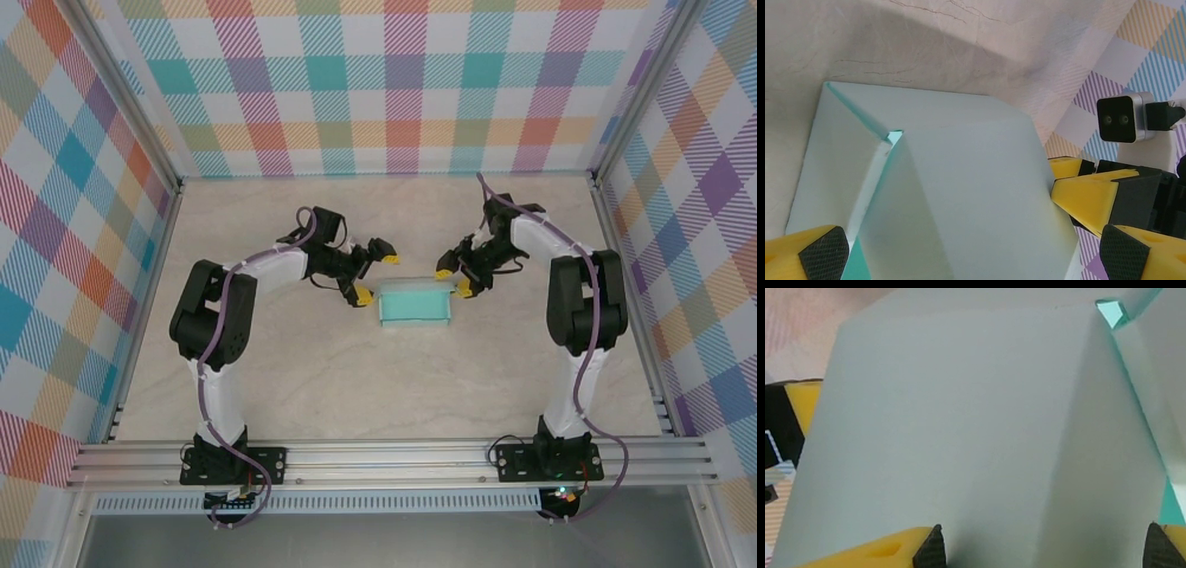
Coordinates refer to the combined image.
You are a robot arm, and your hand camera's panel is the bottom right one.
The box at [997, 404] is the target. How far do I shift sideways and vertically to align?
(A) left 10 mm, then down 26 mm (B) left 10 mm, then up 26 mm
B
